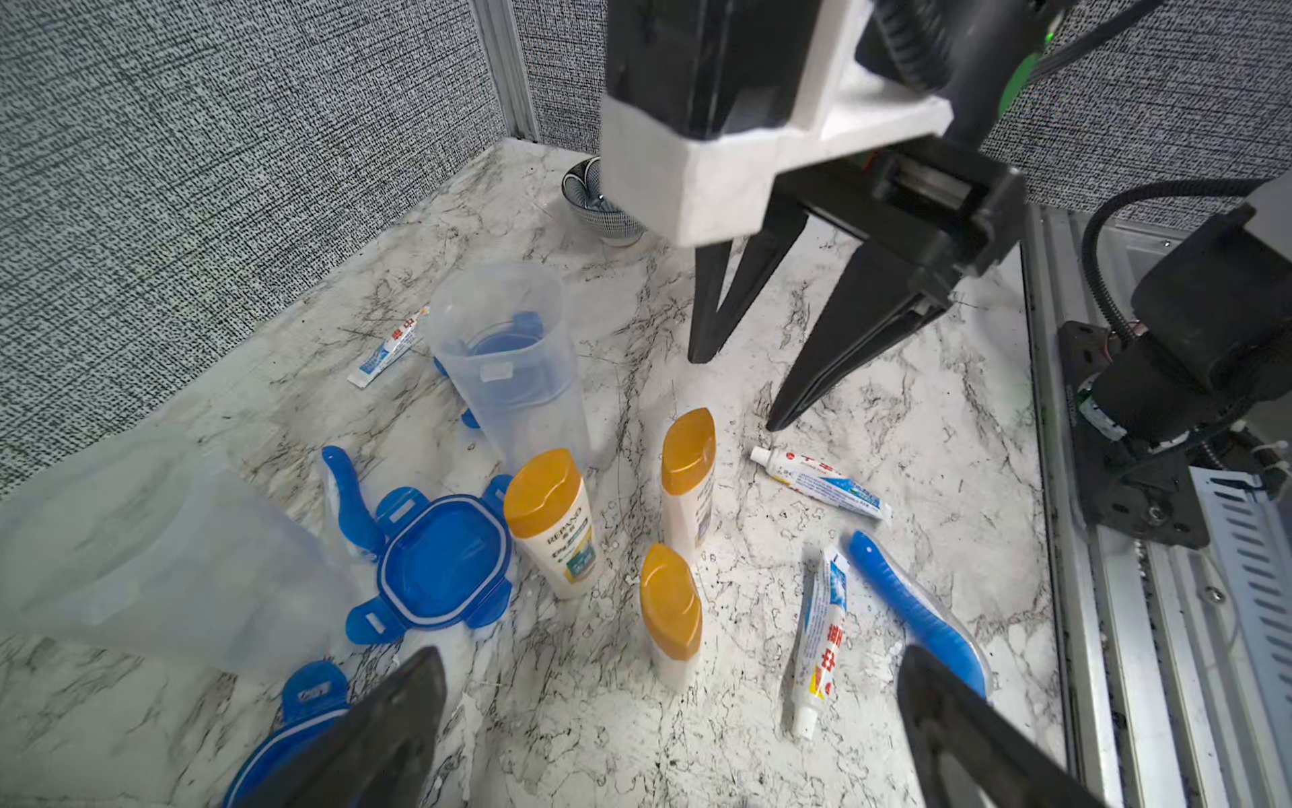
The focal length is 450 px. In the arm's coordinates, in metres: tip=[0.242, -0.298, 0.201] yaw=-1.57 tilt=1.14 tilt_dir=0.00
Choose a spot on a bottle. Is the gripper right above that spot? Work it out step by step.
Bottle: at (671, 616)
Spot straight below the gripper: (666, 746)
Error right in the image ~ 0.004 m
Error up in the image ~ 0.031 m
Image right, in the arm's axes = (cos(yaw), sin(yaw)) = (cos(-1.57), sin(-1.57)) = (0.001, -1.000)
Image up, in the arm's axes = (-sin(yaw), cos(yaw)) = (1.000, 0.001)
Move = error right * image right + error up * image up = 0.004 * (0.001, -1.000) + 0.031 * (1.000, 0.001) = (0.031, -0.004) m
Goal = tip + move = (0.242, -0.298) + (0.031, -0.004) = (0.273, -0.302) m
Distance to move = sqrt(0.031**2 + (-0.004)**2) = 0.031 m
Lined up (within 0.02 m)? 0.031 >= 0.02, so no
